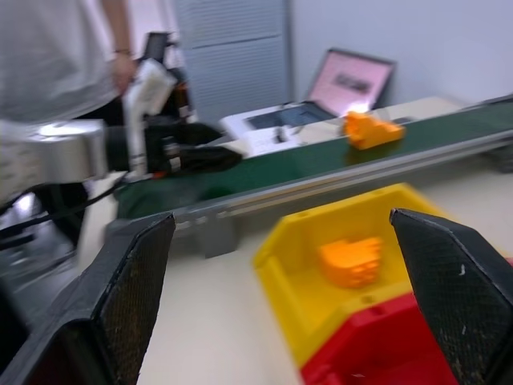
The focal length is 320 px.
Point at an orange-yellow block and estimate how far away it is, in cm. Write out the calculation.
Pixel: (365, 131)
Edges: (344, 125), (390, 141)
Apparent span = sqrt((390 - 344)**2 + (141 - 125)**2) = 49 px
Physical span ~ 6.7 cm
Distance from the camera = focal length * physical span / apparent span = 320 * 6.7 / 49 = 43.8 cm
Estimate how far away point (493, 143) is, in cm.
42.8
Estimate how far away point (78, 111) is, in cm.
87.1
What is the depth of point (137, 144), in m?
0.307
